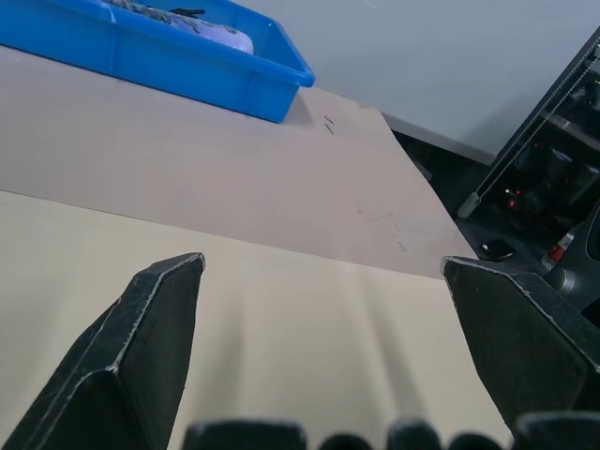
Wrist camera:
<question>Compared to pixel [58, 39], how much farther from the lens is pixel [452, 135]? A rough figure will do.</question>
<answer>My estimate is 59 centimetres.</answer>
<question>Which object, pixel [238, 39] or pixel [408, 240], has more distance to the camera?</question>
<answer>My answer is pixel [238, 39].</answer>
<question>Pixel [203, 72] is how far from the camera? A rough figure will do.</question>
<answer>34 centimetres from the camera.</answer>
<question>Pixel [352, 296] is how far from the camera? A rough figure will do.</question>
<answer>Estimated at 22 centimetres.</answer>
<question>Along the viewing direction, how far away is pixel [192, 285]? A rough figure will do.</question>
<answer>I'd say 9 centimetres.</answer>
